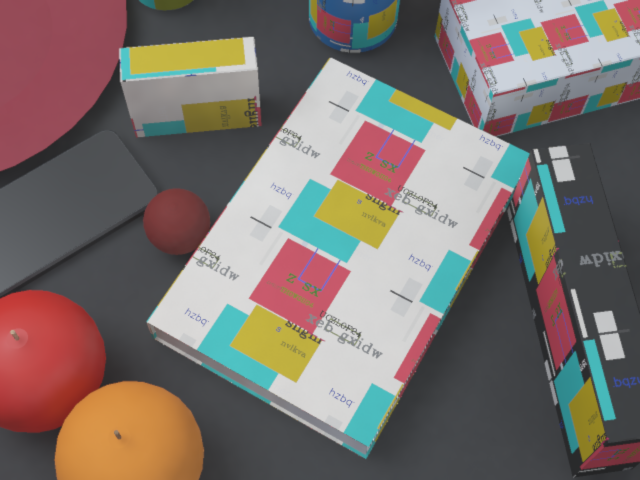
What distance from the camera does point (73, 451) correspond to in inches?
21.93

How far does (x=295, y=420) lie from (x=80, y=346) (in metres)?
0.139

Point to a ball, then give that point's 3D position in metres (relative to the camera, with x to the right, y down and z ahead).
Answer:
[176, 221], at (-0.090, -0.012, 0.649)

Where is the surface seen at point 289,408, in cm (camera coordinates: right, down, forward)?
(-1.9, 10.2, 63.2)

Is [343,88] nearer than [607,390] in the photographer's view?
No

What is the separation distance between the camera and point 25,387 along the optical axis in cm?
57.2

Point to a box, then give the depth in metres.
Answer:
(191,86), 0.674 metres

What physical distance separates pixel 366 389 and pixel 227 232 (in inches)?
5.28

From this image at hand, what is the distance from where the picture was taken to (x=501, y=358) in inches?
25.83

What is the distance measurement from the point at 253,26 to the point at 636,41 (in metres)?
0.271

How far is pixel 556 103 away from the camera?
2.326ft

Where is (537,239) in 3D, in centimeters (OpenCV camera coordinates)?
(13.3, 0.0, 63.7)

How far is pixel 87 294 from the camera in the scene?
0.671 meters

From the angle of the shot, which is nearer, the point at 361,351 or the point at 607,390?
the point at 607,390

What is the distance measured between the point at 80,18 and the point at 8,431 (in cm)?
30.2

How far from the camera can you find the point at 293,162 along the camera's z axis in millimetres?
682

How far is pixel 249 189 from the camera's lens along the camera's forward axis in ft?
2.206

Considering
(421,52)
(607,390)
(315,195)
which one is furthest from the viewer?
(421,52)

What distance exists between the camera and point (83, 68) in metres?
0.732
